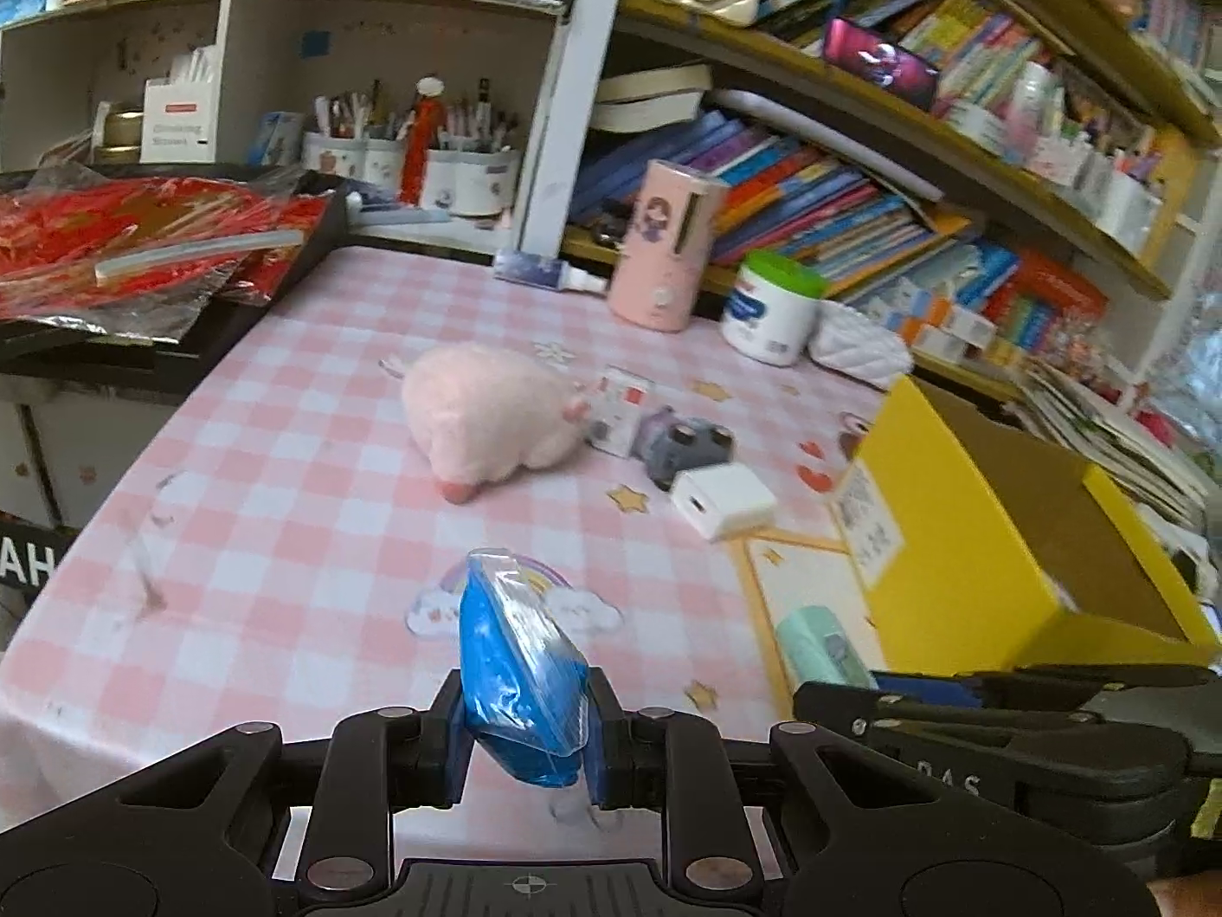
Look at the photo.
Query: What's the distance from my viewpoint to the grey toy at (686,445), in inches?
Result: approximately 15.9 inches
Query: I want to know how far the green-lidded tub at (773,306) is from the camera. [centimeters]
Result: approximately 59.3 centimeters
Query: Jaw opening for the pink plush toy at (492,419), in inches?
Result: approximately 3.9 inches
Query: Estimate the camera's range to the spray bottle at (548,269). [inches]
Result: approximately 24.9 inches
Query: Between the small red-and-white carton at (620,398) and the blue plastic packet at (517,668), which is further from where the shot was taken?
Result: the small red-and-white carton
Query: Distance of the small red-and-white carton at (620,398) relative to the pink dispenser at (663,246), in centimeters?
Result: approximately 25.5 centimeters
